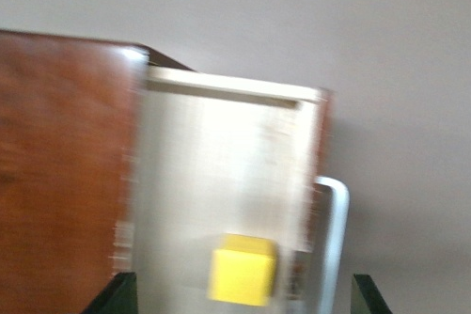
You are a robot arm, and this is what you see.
Q: From this photo, how wide is the yellow block?
(A) 12.3 cm (B) 2.7 cm (C) 5.8 cm
A: C
Q: Depth of the handle from the viewer?
(A) 9.0 cm (B) 17.8 cm (C) 35.4 cm (D) 70.2 cm
A: C
